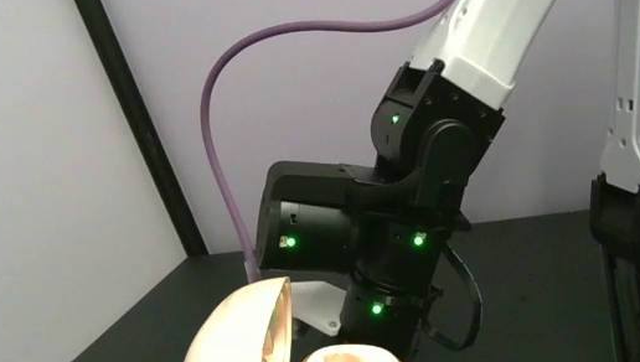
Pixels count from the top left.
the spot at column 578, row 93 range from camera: 69.2 cm
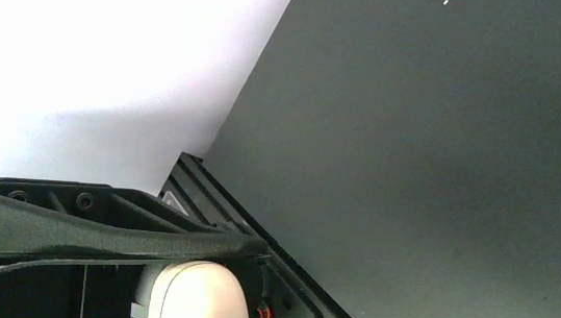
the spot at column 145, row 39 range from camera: 62.9 cm
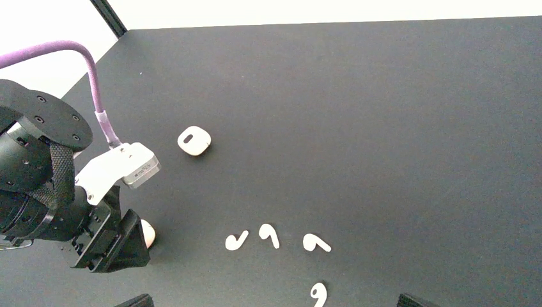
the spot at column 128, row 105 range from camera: 57.7 cm
